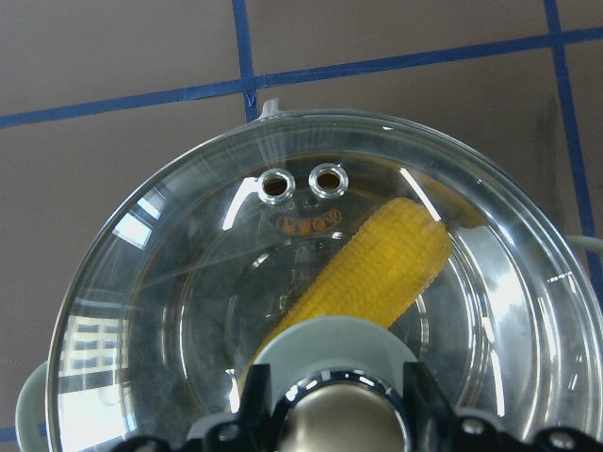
Comparing how far the spot at <10, 366> and the corn at pixel <378, 272> are from the camera, the nearer is the corn at pixel <378, 272>.
Going straight from the lid at pixel <189, 282> to the corn at pixel <378, 272> covers 11 centimeters.
Out of the spot at <126, 120> and the lid at pixel <189, 282>, the one further from the camera is the spot at <126, 120>.
Comparing the spot at <442, 426> and the spot at <357, 330>, the smaller distance from the camera belongs to the spot at <442, 426>.
The depth at the spot at <406, 113> is 34 centimeters.
The vector from the spot at <169, 42> to the spot at <442, 426> has a length of 33 centimeters.
The distance between the lens and the spot at <135, 330> is 23 centimeters.
The Euclidean distance from the spot at <357, 330> to the spot at <126, 120> measures 27 centimeters.
